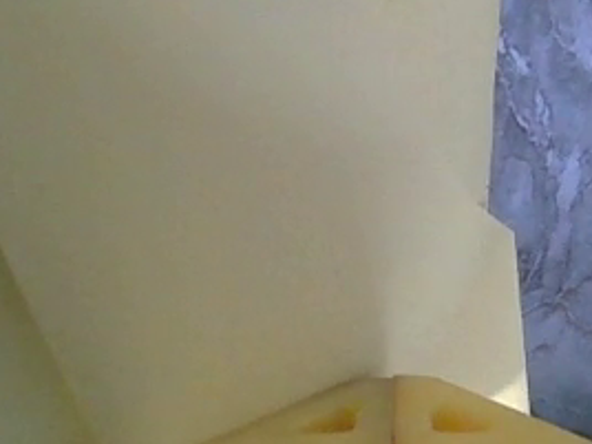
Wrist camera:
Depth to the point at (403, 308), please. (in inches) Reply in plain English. Somewhere near 3.8 in.
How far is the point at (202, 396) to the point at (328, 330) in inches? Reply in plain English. That's roughly 0.6 in.
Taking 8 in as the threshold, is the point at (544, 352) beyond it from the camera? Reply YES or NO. NO.
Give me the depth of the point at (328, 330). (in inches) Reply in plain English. About 3.5 in from the camera.
